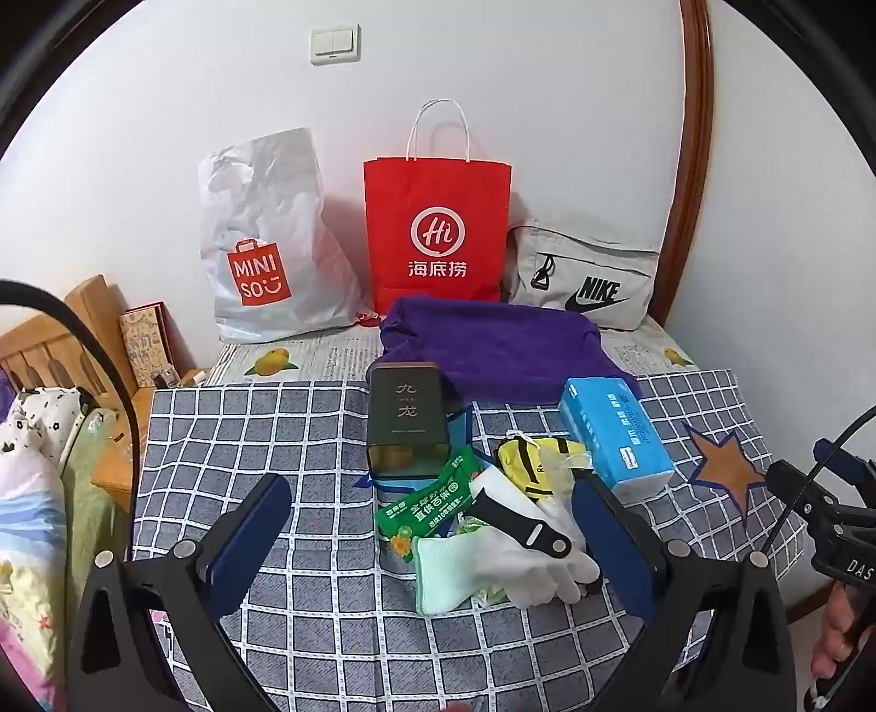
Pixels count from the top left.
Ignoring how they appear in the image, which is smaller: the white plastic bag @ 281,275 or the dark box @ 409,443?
dark box
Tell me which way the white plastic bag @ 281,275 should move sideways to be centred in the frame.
right
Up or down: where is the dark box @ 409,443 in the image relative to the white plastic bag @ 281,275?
down
